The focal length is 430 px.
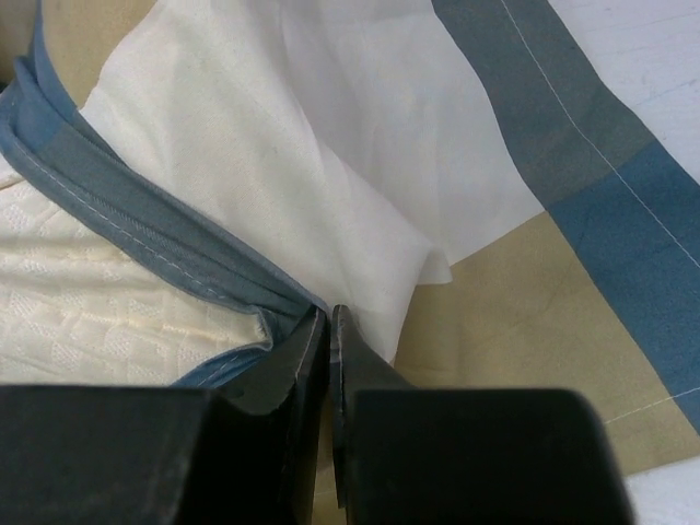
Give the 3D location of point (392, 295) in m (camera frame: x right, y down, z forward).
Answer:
(0.014, 0.009, 0.147)

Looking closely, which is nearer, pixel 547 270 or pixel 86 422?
pixel 86 422

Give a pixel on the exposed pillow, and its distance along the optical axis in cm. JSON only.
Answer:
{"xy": [98, 316], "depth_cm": 16.9}

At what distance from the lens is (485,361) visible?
0.173 meters

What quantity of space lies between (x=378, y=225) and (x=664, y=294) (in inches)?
4.98

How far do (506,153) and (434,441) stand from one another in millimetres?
196

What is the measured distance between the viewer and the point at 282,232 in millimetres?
158

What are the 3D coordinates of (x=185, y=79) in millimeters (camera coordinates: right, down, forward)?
(-67, -77, 171)

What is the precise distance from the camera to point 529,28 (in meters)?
0.215

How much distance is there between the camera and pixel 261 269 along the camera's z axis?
0.156 m

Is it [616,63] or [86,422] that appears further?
[616,63]

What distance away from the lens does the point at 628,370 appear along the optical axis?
0.563 ft

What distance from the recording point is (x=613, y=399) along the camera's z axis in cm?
16.8

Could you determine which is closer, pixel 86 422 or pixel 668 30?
pixel 86 422

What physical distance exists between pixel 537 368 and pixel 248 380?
13.2 centimetres

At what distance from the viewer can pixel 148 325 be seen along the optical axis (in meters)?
0.164

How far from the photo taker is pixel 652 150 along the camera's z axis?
190 mm

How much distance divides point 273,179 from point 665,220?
0.168 meters
